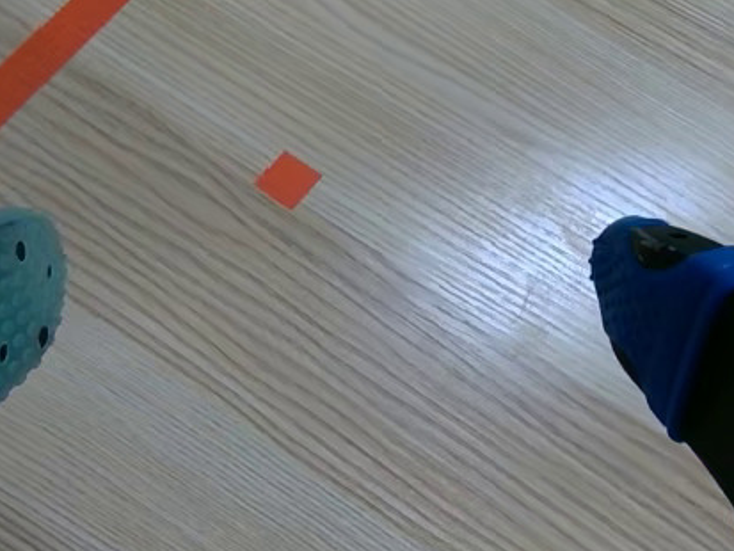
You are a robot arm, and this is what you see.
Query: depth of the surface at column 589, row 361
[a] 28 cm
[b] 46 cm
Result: a
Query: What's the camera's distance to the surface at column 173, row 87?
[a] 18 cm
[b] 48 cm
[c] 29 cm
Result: c
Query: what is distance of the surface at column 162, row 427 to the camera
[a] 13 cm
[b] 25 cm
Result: b
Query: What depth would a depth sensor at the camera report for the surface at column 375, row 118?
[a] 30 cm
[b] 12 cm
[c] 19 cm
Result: a
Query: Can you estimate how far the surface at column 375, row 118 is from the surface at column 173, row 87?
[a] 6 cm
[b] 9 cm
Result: b
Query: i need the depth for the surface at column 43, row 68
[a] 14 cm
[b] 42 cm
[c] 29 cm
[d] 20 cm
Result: c
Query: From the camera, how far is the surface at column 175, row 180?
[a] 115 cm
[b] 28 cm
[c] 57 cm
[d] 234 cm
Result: b
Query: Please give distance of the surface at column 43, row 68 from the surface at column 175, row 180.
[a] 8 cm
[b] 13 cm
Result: a
